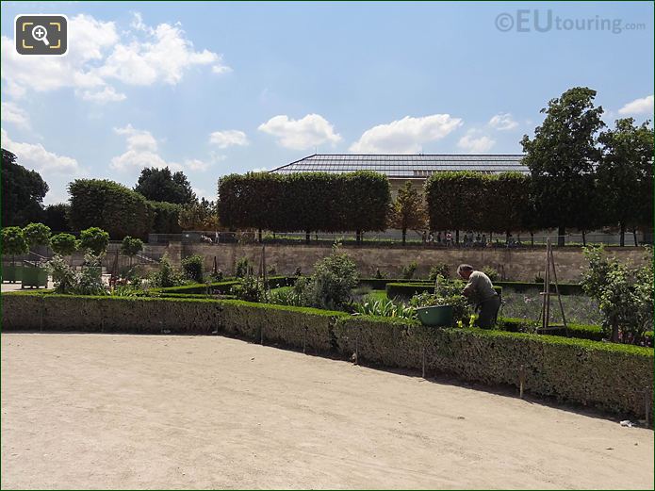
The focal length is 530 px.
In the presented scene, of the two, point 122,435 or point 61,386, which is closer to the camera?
point 122,435

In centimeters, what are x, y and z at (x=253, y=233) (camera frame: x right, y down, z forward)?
(-548, -90, 3919)

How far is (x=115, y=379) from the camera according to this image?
828 centimetres

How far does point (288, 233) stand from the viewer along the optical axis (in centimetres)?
3731

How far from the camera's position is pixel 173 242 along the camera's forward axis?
3981cm

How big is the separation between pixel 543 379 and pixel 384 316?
11.4ft

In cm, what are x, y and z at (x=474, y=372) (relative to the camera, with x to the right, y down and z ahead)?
(234, 202, 846)

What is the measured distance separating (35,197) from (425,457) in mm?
62493

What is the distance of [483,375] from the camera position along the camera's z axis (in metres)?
8.36

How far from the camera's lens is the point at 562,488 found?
4531 millimetres

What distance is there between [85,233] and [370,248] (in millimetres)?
18692

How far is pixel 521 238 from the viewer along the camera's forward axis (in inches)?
1303

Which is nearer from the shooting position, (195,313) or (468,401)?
(468,401)

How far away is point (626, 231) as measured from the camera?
39875 millimetres

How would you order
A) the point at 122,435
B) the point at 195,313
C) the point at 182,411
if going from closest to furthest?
the point at 122,435 → the point at 182,411 → the point at 195,313

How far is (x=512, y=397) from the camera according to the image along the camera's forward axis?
773 centimetres

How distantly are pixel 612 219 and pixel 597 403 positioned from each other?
30336 millimetres

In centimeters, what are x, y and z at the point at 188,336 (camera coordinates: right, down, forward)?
(-342, 224, 1304)

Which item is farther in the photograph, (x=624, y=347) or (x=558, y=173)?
(x=558, y=173)

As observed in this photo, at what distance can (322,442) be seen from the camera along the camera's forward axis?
564 centimetres

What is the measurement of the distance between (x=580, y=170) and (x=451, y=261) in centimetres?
1060

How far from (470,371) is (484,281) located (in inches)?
59.4

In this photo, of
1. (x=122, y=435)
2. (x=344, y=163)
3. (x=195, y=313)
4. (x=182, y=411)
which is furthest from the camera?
(x=344, y=163)
